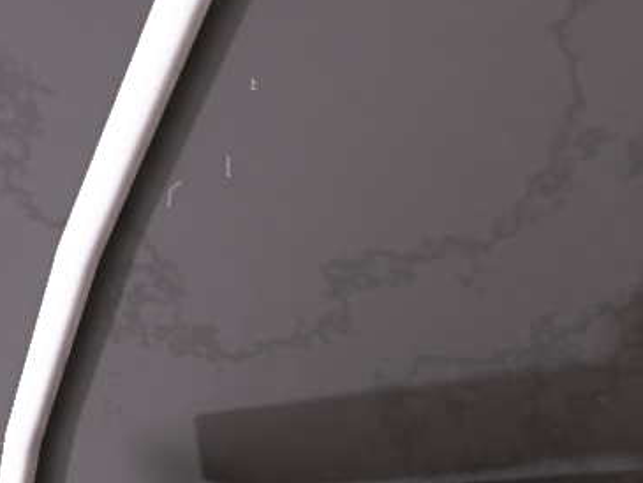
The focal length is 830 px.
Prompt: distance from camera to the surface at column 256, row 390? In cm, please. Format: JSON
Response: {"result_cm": 13.1}

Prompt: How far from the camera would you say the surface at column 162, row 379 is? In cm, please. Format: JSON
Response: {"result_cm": 13.4}

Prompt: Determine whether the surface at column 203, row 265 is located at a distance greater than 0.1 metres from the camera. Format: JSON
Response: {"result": true}

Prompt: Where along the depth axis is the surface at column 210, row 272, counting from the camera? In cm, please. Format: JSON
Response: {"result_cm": 12.2}

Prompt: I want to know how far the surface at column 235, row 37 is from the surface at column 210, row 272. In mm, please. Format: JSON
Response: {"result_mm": 36}

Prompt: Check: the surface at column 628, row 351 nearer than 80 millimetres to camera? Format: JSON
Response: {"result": false}

